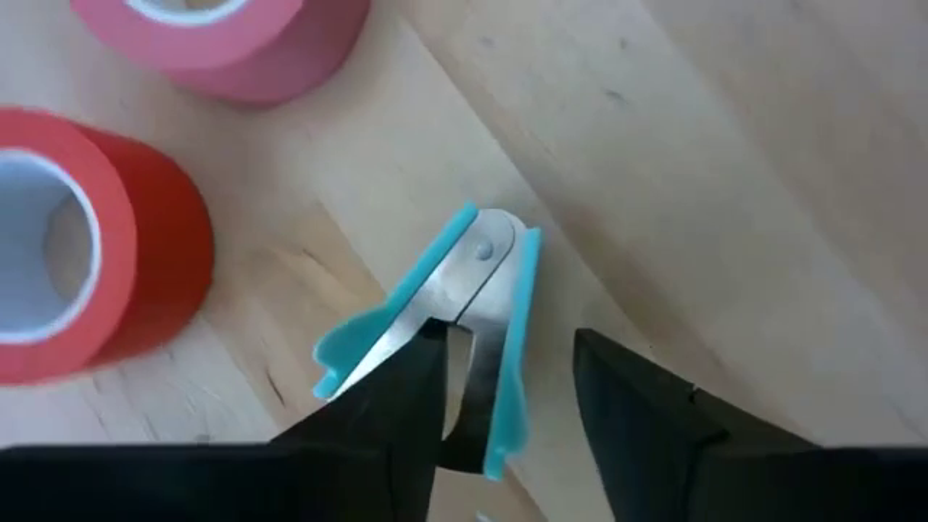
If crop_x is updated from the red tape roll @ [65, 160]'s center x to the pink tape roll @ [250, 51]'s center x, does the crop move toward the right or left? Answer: Right.
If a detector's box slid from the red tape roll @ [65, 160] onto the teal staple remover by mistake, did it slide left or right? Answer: Right.
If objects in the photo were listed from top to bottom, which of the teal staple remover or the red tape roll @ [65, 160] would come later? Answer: The teal staple remover.
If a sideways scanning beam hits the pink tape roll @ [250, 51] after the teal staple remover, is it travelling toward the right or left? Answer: Left.
